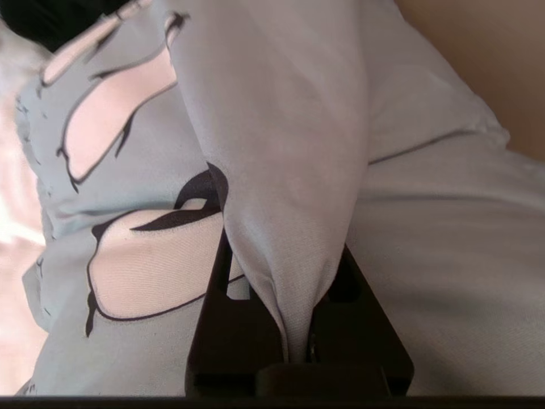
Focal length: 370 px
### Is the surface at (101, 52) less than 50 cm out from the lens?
yes

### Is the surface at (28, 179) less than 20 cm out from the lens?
no

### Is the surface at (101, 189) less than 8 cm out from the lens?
no

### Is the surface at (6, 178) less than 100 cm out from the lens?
yes

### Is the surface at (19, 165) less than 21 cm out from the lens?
no

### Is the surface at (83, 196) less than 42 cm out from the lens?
yes

